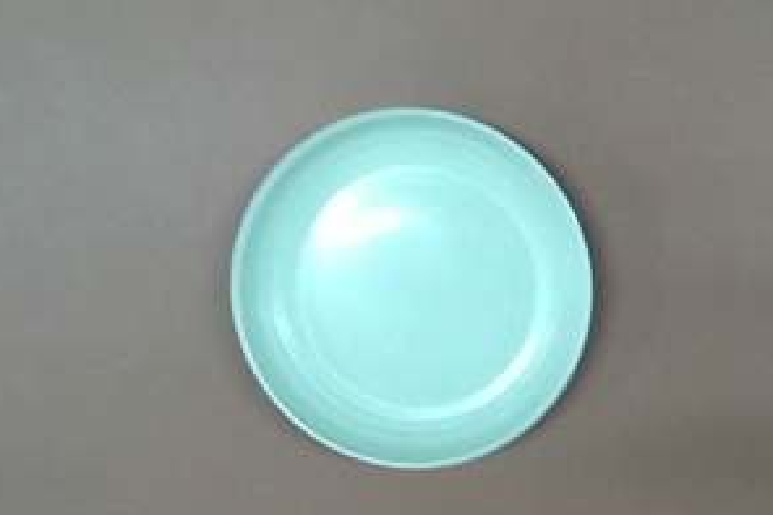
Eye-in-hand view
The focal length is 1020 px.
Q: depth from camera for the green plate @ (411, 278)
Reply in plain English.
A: The green plate @ (411, 278) has a depth from the camera of 57.8cm.
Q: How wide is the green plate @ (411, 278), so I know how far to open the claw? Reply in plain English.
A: The width across the green plate @ (411, 278) works out to 19.9cm.
